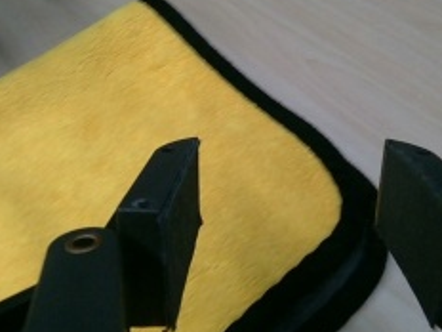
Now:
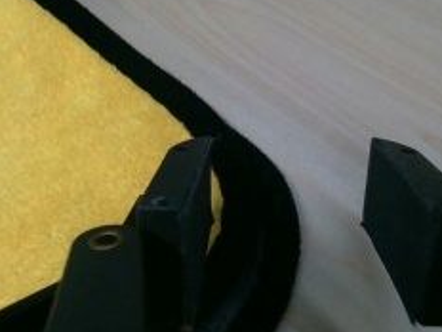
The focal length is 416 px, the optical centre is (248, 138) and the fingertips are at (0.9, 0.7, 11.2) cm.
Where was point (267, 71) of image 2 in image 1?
[361, 116]
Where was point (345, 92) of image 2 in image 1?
[418, 135]
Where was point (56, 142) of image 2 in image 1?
[216, 154]
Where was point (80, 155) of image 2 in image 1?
[235, 163]
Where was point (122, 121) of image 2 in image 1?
[264, 142]
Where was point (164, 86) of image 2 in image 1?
[290, 120]
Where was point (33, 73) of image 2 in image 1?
[194, 104]
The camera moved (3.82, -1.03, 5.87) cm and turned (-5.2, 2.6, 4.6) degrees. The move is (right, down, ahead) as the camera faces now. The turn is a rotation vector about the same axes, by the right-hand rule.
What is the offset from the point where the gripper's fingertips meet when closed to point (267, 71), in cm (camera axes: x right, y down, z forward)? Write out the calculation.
In image 1: (361, 116)
Lens distortion: small
With the camera's turn undone = (361, 116) rotated by (5.2, -2.6, -4.6) degrees = (338, 70)
Parallax in x = 338 - 267 = 71 px
Pixels from centre = 338 - 248 = 90 px
Depth = (focal length * move right - pixels from centre * move ahead) / parallax = (416 * 3.82 - 90 * 5.87) / 71 = (1589.12 - 528.3) / 71 = 1060.82 / 71 = 14.9 cm
Right of the camera = (x - centre x) * depth / focal length = (267 - 248) * 14.9 / 416 = 0.7 cm
Down from the camera = (y - centre y) * depth / focal length = (71 - 138) * 14.9 / 416 = -2.4 cm
From the fingertips = (right, down, depth) - fingertips = (0.7, -2.4, 14.9) - (0.9, 0.7, 11.2) = (-0.2, -3.1, 3.7) cm
Would closing now pinch that exact spot? no
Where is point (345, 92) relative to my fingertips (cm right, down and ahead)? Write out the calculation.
In image 1: (418, 135)
Lens distortion: small
With the camera's turn undone = (418, 135) rotated by (5.2, -2.6, -4.6) degrees = (395, 85)
Parallax in x = 395 - 345 = 50 px
Pixels from centre = 395 - 248 = 147 px
Depth = (focal length * move right - pixels from centre * move ahead) / parallax = (416 * 3.82 - 147 * 5.87) / 50 = (1589.12 - 862.89) / 50 = 726.23 / 50 = 14.5 cm
Right of the camera = (x - centre x) * depth / focal length = (345 - 248) * 14.5 / 416 = 3.4 cm
Down from the camera = (y - centre y) * depth / focal length = (92 - 138) * 14.5 / 416 = -1.6 cm
From the fingertips = (right, down, depth) - fingertips = (3.4, -1.6, 14.5) - (0.9, 0.7, 11.2) = (2.5, -2.3, 3.3) cm
Would closing now pinch that exact spot? no
